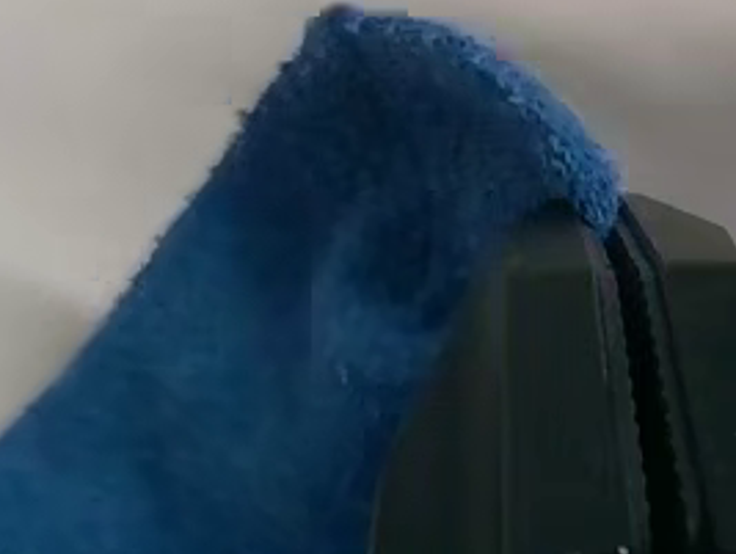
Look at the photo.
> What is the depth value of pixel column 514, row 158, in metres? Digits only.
0.095
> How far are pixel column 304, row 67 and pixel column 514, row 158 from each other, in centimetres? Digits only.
3.7
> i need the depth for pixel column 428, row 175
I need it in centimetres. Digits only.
10.5
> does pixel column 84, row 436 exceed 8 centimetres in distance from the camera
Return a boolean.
True
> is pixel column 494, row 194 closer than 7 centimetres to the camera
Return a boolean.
False
